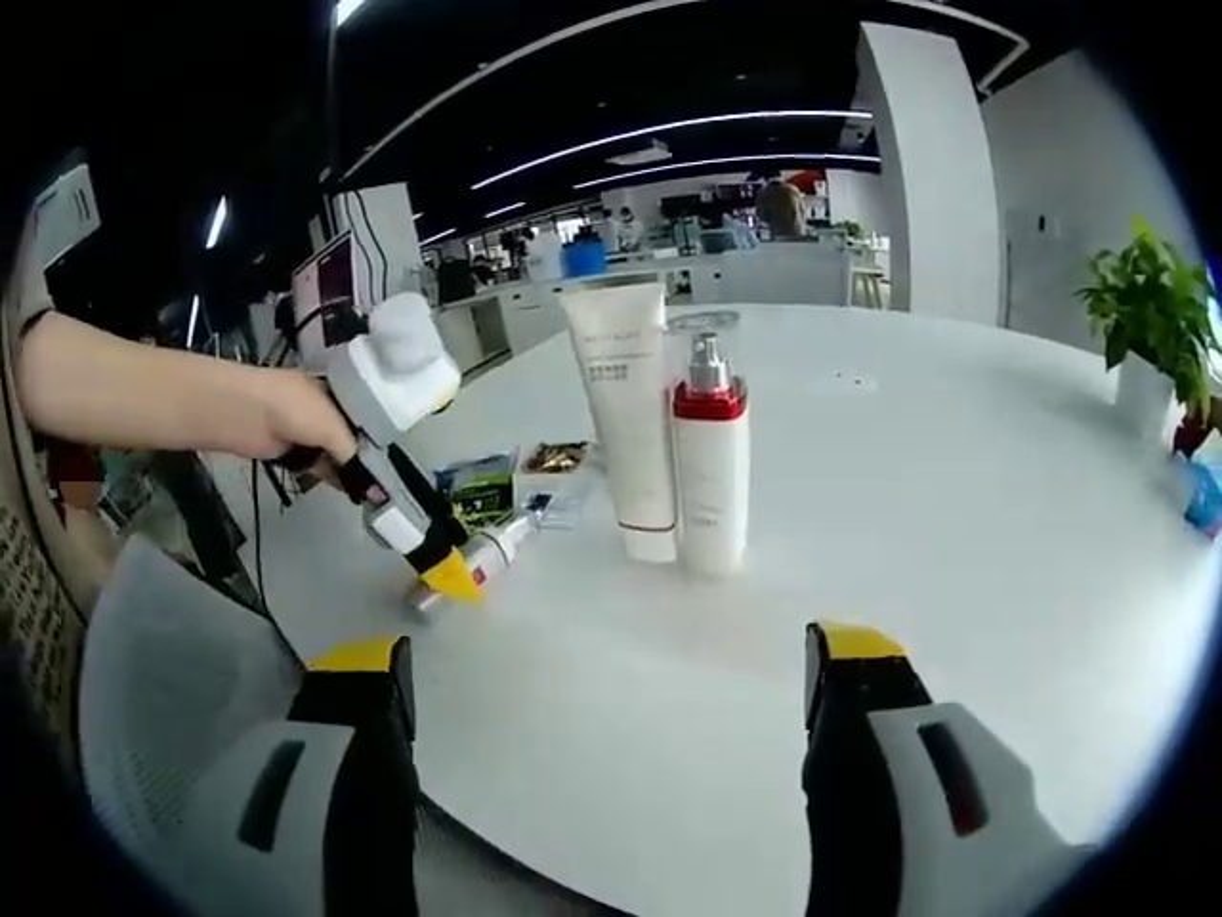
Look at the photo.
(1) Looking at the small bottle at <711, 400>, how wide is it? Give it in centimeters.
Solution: 4.0
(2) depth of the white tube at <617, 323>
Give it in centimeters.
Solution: 20.7
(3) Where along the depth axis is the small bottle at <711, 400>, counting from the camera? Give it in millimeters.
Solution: 198
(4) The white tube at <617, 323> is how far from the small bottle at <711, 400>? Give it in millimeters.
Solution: 64
